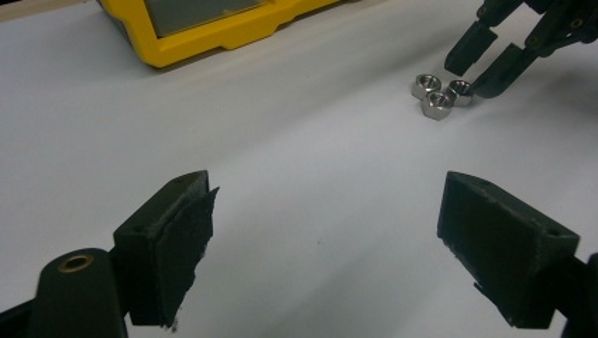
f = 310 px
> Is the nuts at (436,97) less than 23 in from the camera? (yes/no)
yes
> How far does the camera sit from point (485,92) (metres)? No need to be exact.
0.24 m from the camera.
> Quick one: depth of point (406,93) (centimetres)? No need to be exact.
Estimated at 27 cm.
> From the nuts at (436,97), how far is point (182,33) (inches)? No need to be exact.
9 in or so.
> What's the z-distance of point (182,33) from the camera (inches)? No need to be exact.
Point (182,33) sits about 10 in away.
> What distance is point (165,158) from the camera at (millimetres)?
Its depth is about 218 mm.
